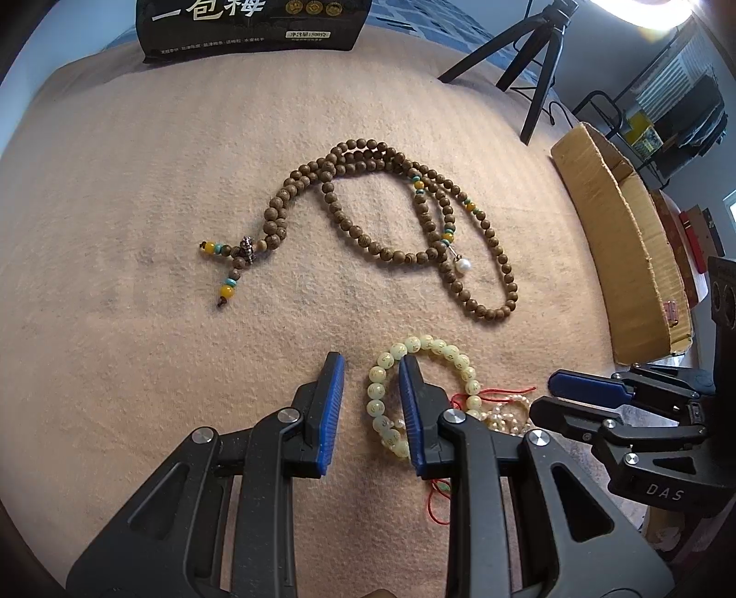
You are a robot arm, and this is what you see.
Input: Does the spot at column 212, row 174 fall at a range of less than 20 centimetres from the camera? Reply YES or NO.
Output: YES
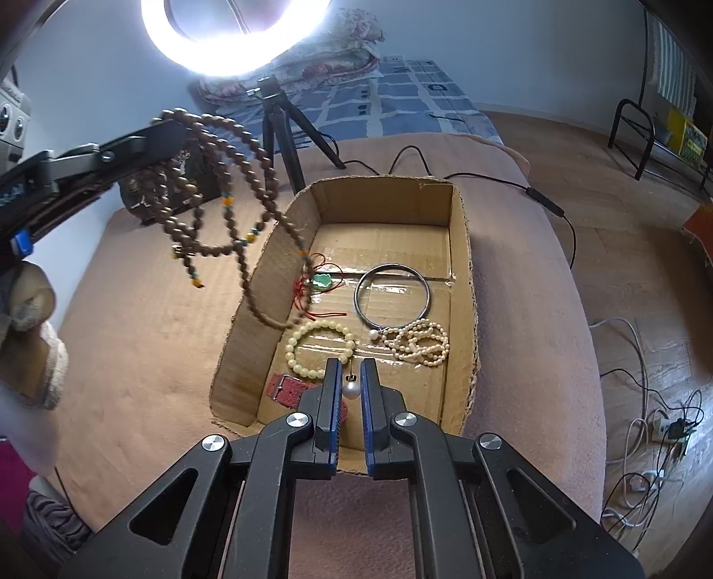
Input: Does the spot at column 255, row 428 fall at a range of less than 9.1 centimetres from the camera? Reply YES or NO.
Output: NO
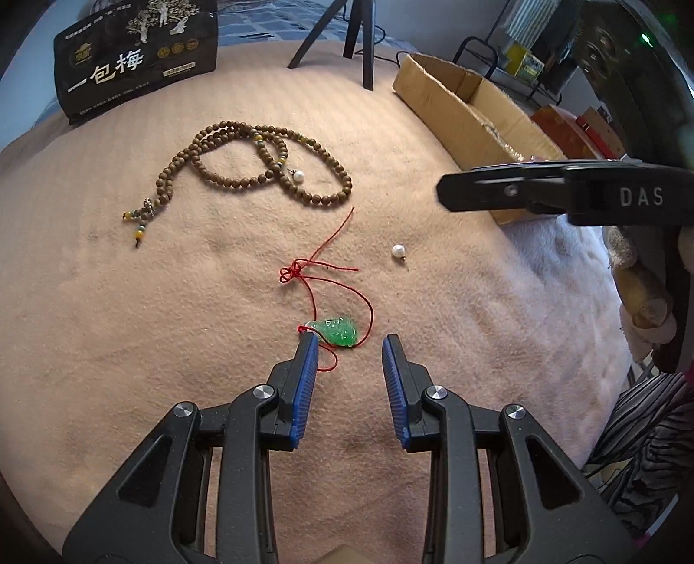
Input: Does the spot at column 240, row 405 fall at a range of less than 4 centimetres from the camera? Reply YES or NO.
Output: NO
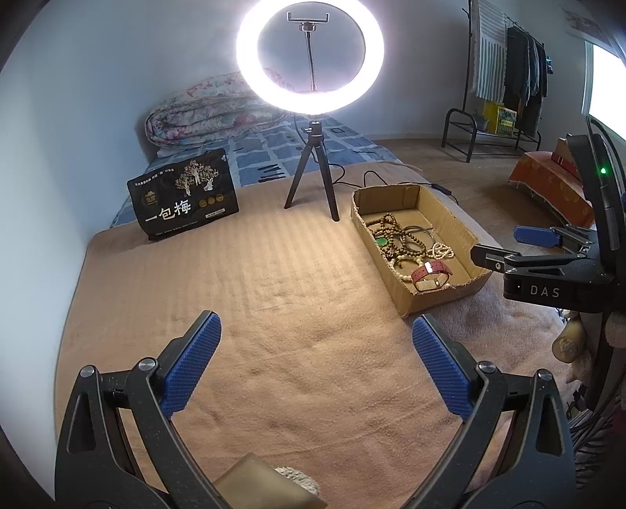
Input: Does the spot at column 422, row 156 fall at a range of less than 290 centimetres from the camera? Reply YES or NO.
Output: YES
